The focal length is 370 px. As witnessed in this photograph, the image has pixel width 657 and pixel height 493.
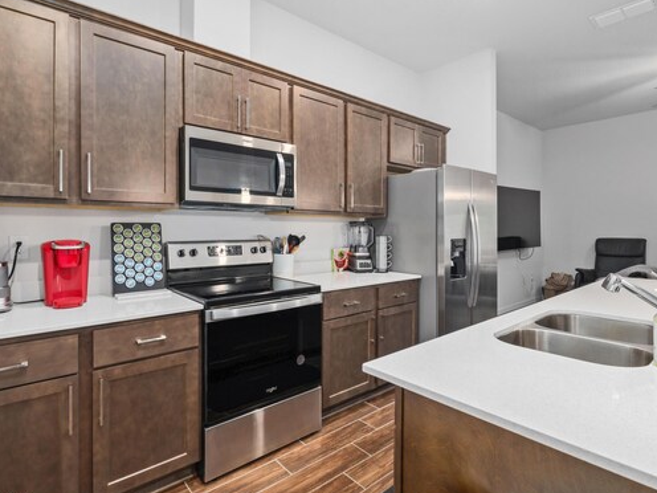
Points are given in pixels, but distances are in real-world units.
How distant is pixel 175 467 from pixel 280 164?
176 centimetres

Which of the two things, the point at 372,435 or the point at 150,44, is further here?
the point at 372,435

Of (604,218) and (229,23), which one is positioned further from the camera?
(604,218)

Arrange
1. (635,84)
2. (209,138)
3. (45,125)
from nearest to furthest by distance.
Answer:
1. (45,125)
2. (209,138)
3. (635,84)

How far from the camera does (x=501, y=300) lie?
18.0 ft

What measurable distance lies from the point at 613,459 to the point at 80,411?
1.77m

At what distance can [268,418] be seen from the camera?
80.9 inches

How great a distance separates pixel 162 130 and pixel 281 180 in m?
0.76

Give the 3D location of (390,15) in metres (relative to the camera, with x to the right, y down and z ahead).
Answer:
(0.50, -1.91, 3.08)

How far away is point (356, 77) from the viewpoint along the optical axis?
3586mm

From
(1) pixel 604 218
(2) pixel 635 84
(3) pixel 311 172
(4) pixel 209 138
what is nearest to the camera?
(4) pixel 209 138

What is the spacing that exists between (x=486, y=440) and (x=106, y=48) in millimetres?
2242

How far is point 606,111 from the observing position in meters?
5.48

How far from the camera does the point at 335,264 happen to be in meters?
3.23

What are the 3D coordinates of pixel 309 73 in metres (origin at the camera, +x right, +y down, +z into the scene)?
(-0.17, -1.48, 3.17)

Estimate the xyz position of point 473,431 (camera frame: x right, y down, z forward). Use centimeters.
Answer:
(35, 45, 92)

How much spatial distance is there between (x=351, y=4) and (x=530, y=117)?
4.00 m

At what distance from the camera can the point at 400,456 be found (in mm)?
1071

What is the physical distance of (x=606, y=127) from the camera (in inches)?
229

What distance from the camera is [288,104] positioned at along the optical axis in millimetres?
2561

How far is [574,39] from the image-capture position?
349cm

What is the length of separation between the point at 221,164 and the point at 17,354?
1.32 meters

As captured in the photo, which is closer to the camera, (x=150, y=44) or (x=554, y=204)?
(x=150, y=44)
